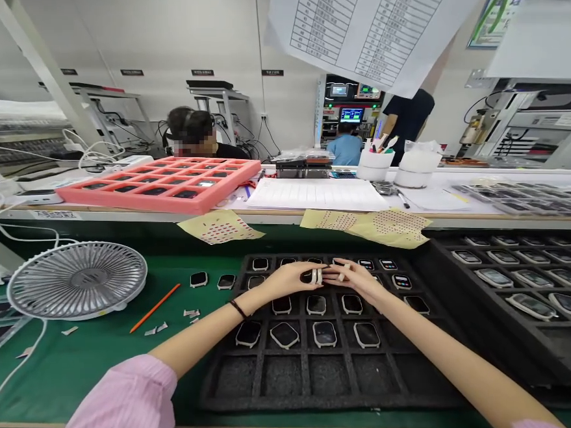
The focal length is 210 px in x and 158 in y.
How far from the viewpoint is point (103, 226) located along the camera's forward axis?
3.815 feet

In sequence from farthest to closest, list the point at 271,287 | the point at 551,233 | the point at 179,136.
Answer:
the point at 179,136
the point at 551,233
the point at 271,287

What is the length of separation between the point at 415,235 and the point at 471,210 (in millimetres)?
126

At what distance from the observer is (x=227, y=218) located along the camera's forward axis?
0.448 meters

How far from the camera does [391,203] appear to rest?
1.449 ft

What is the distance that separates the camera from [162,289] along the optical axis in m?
0.502

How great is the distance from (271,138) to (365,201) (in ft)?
10.242

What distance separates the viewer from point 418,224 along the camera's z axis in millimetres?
424

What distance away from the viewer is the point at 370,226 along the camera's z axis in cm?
43.6

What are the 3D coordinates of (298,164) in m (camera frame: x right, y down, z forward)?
(0.040, -0.187, 0.601)

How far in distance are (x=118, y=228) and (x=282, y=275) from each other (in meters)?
1.152

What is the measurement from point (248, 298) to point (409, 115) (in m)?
2.191

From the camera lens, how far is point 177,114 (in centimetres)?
97.5

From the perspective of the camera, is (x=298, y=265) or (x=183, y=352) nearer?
(x=183, y=352)

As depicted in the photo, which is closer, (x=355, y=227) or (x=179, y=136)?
(x=355, y=227)

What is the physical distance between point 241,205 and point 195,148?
867mm

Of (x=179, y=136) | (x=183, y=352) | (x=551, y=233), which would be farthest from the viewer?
(x=179, y=136)

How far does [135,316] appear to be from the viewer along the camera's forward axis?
0.438 m

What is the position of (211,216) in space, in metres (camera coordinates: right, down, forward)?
(-0.154, 0.009, 0.446)

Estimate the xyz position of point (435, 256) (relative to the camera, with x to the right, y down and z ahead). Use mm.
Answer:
(347, 129, 452)

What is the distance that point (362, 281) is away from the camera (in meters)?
0.377

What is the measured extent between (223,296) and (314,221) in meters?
0.315

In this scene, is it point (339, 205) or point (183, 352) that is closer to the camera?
point (183, 352)
